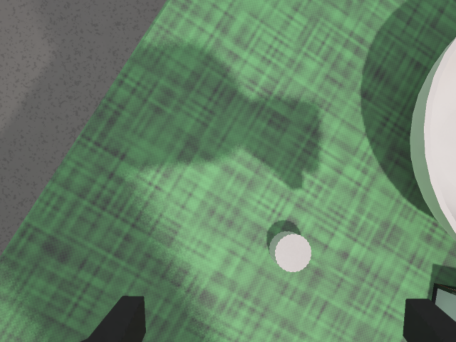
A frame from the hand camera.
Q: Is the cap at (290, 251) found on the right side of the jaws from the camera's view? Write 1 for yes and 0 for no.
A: 1
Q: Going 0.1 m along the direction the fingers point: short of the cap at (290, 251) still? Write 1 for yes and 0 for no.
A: 0
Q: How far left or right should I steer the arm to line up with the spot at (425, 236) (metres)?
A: Right by 0.096 m.
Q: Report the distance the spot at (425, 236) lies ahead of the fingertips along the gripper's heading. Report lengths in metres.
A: 0.094 m.
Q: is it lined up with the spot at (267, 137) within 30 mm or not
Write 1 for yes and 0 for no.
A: 0
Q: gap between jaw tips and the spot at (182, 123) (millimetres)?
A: 109 mm.
